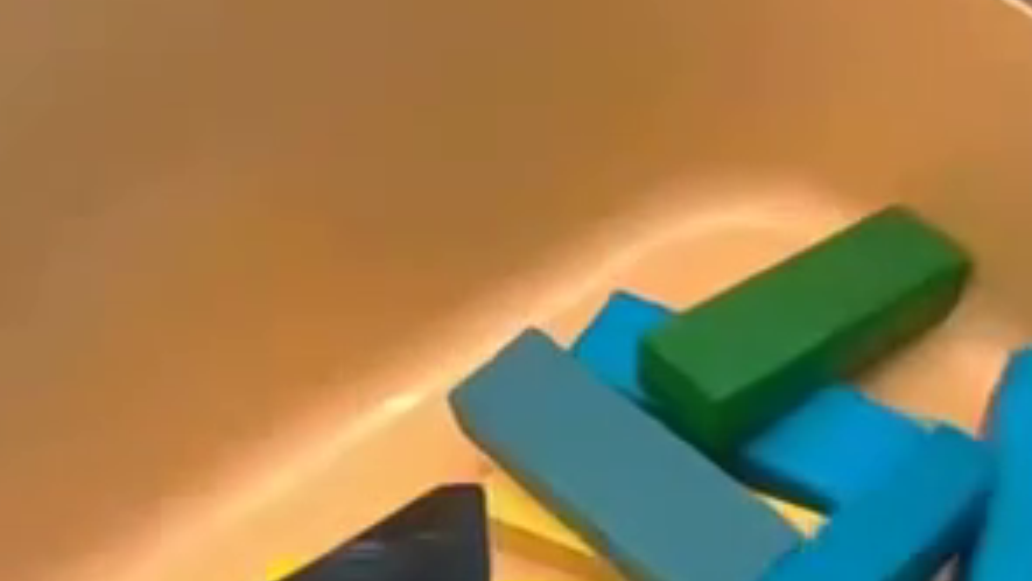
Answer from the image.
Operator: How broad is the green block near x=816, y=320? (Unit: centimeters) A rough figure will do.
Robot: 3 centimeters, roughly.
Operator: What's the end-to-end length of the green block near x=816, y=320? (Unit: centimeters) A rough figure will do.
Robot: It's about 7 centimeters long.
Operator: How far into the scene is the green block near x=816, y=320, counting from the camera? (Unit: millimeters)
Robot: About 235 millimeters.
